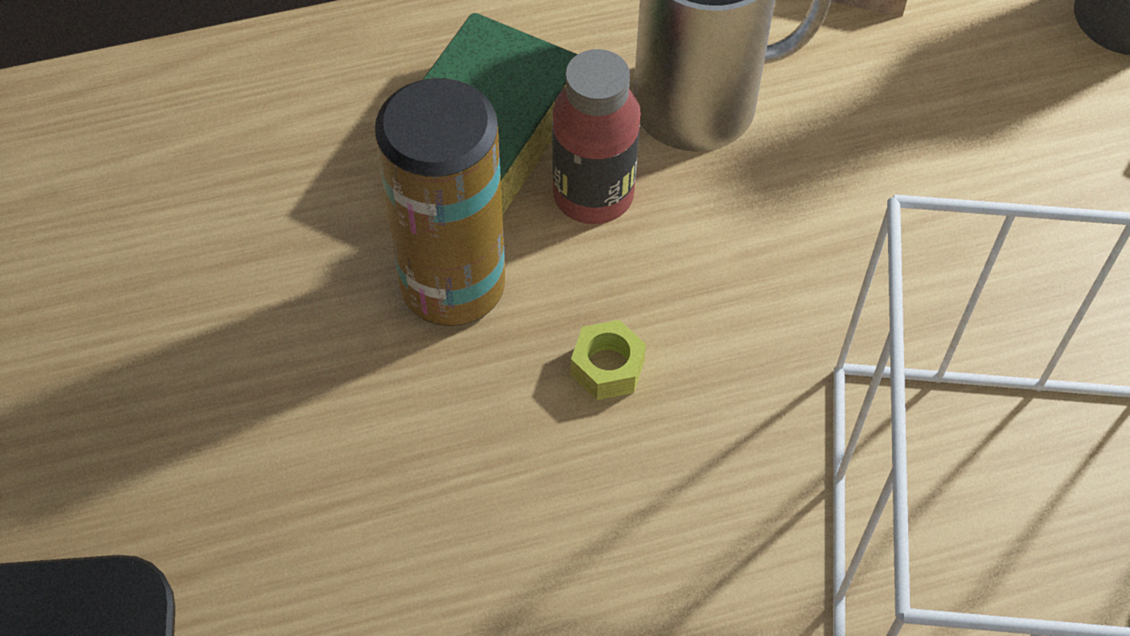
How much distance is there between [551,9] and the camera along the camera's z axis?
0.880 m

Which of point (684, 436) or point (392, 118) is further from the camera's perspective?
point (684, 436)

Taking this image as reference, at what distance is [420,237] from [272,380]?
0.377 ft

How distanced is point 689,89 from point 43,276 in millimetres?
340

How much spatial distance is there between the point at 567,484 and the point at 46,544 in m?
0.240

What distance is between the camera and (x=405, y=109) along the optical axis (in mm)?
674

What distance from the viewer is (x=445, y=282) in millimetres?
734

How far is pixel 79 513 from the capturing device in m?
0.721

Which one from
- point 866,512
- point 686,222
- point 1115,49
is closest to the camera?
point 866,512

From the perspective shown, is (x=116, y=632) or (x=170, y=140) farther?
(x=170, y=140)

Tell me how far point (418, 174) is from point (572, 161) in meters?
0.123

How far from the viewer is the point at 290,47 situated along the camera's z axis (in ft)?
2.837

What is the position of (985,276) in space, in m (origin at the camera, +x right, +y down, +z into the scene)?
(0.182, -0.018, 0.675)

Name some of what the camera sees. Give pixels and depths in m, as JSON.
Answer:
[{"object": "nut", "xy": [608, 341], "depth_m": 0.760}]

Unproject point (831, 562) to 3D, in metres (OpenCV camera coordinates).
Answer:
(0.122, 0.112, 0.711)

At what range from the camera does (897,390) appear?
0.589 m

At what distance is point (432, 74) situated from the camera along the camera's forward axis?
2.650 feet

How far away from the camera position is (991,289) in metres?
0.786
